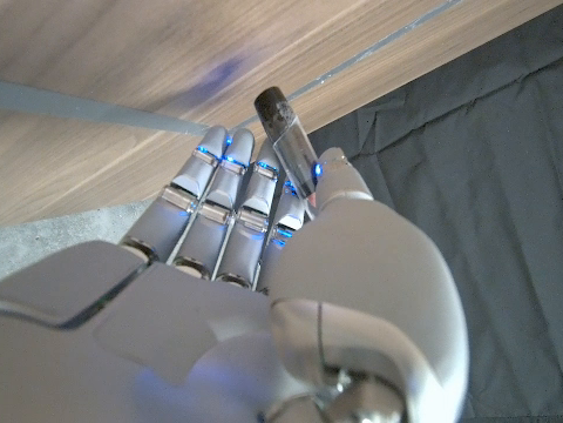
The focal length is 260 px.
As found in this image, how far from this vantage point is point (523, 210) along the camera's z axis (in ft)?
1.781

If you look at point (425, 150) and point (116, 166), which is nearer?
point (116, 166)

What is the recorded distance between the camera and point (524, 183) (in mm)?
528

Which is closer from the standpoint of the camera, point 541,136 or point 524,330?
point 541,136

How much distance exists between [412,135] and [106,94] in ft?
1.832

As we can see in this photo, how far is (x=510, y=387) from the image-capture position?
65.3 centimetres

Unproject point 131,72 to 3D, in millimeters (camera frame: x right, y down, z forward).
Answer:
(-75, -64, 132)

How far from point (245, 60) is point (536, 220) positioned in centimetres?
67.6

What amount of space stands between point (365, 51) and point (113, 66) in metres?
0.204

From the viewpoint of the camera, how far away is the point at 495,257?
582 millimetres

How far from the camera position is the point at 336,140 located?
0.589 m

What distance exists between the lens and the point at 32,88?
0.114 m

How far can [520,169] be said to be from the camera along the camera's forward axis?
523 millimetres

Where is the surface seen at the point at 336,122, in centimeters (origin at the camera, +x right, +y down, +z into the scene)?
(12.0, -18.0, 57.7)

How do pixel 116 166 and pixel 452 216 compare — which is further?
pixel 452 216

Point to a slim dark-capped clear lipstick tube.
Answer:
(287, 142)

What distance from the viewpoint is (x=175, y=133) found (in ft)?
0.750

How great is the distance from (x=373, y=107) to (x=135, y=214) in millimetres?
498
